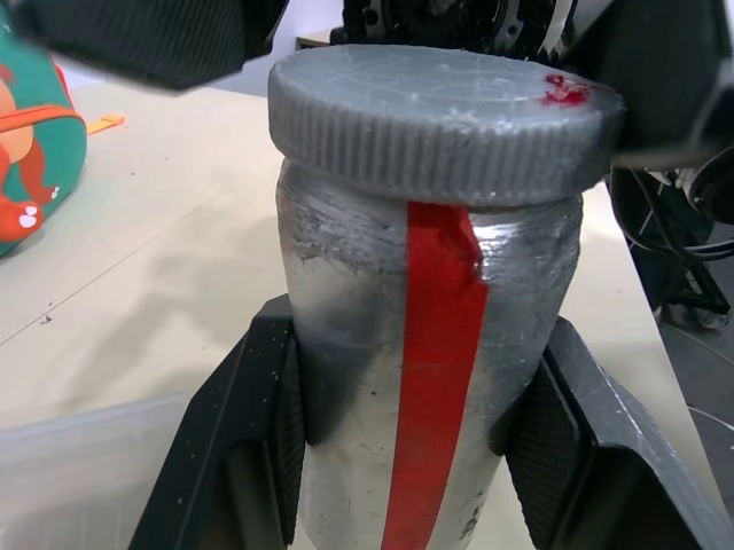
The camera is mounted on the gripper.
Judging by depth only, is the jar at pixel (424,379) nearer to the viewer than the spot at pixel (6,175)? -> Yep
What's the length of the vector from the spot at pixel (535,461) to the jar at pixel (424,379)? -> Approximately 2.4 cm
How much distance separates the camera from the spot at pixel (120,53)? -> Approximately 7.2 cm
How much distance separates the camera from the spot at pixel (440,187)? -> Approximately 5.1 cm
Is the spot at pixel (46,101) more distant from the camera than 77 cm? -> Nope
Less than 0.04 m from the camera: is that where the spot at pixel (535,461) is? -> Nope
